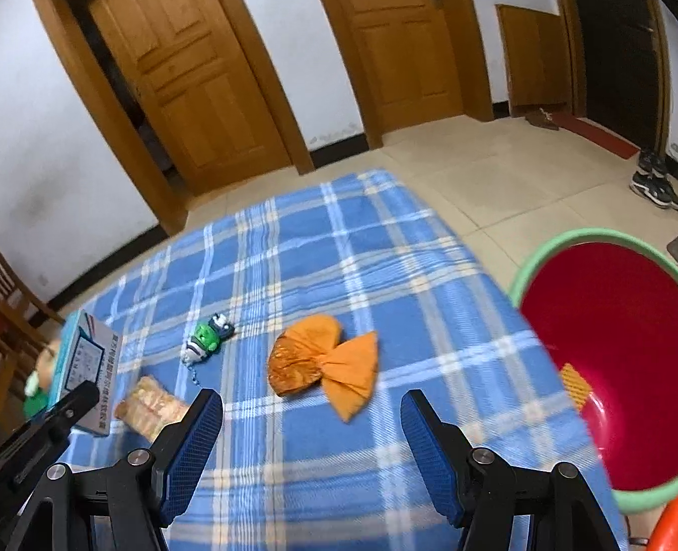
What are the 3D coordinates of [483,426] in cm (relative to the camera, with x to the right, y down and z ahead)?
(8.1, 7.9, 14.1)

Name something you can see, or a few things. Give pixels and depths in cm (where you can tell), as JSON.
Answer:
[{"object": "orange wrapper", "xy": [326, 363], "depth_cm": 18.0}, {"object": "red bin", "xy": [623, 366]}, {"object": "teal box", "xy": [87, 371], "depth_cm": 16.3}]

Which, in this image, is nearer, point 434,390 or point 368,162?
point 434,390

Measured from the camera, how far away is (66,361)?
14.7 centimetres

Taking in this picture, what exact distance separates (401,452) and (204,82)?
2032 mm

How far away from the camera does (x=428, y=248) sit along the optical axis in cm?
24.8

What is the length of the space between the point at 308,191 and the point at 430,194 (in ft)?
3.55

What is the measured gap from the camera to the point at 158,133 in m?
1.70

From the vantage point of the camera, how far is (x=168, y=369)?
8.99 inches

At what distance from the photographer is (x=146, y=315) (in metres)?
0.29

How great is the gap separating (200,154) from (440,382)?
2.13m

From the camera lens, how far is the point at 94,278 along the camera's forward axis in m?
1.69

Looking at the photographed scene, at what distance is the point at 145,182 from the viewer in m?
1.50

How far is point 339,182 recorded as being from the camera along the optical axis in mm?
361

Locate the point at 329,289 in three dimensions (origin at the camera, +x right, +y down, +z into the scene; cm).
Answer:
(-0.7, 1.1, 24.5)

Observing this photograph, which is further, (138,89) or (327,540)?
(138,89)

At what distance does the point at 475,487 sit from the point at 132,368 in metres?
0.30

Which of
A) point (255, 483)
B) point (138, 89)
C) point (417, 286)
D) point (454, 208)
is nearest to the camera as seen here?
point (255, 483)
